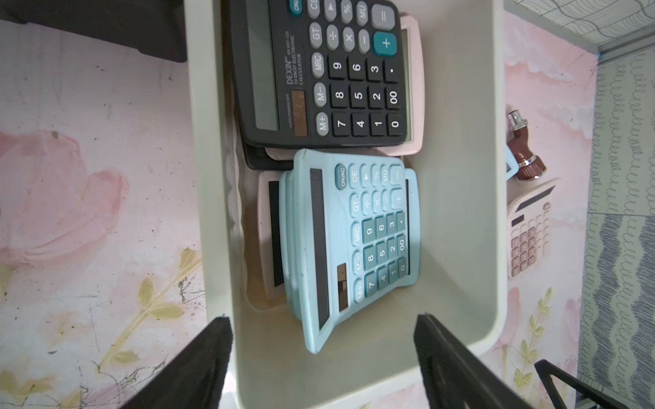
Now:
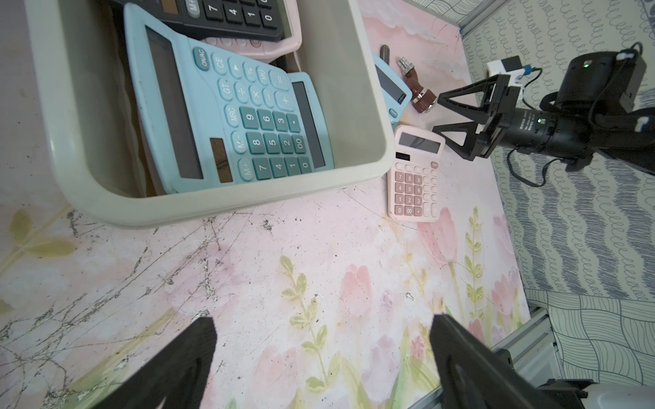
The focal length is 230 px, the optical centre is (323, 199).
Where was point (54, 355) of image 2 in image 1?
hidden
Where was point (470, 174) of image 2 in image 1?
[556, 250]
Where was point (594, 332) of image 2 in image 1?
out of view
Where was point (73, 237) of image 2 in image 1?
[182, 303]
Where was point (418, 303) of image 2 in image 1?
hidden
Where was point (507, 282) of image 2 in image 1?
hidden
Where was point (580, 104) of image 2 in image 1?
out of view
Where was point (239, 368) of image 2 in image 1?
out of view
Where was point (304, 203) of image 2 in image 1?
hidden
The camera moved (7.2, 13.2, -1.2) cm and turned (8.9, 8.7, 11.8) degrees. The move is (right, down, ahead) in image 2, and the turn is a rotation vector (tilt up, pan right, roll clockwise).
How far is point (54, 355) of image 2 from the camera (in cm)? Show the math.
Match in image 1: hidden, so can't triangulate
Depth by eye ~ 18.6 cm
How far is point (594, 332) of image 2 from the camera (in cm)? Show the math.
Match in image 1: out of view, so can't triangulate
Depth by eye ~ 49.1 cm
